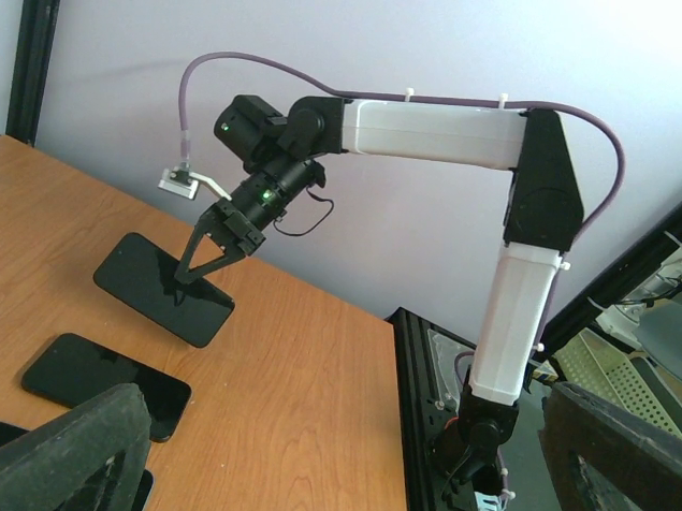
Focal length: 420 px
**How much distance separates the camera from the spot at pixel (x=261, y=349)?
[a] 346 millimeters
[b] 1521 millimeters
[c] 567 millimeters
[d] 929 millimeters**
[c] 567 millimeters

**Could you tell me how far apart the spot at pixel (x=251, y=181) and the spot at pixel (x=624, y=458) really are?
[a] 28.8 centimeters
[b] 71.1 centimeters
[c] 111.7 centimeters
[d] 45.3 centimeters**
[d] 45.3 centimeters

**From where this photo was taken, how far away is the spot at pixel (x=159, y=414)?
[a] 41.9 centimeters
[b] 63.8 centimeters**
[a] 41.9 centimeters

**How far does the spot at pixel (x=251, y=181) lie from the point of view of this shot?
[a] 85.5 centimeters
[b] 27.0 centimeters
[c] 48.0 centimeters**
[c] 48.0 centimeters

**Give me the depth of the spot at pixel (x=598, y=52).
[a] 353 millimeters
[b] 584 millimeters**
[b] 584 millimeters

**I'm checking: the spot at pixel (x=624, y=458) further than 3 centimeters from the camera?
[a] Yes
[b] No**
[a] Yes

